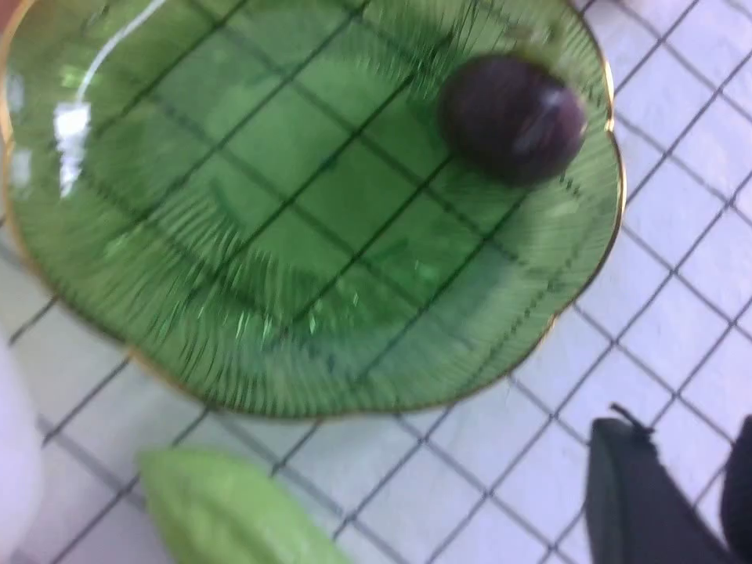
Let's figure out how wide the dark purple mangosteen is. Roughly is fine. 65 mm
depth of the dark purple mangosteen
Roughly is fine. 300 mm
